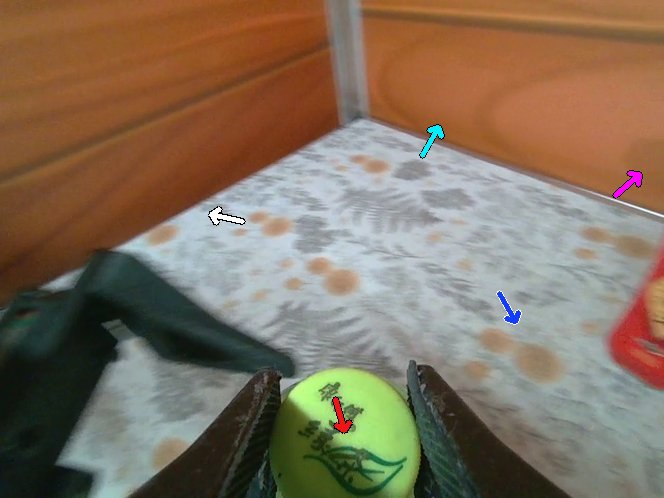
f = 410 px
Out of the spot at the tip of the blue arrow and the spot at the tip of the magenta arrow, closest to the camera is the spot at the tip of the blue arrow.
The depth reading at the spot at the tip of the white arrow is 0.611 meters.
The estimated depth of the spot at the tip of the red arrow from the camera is 0.070 meters.
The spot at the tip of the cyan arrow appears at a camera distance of 0.712 meters.
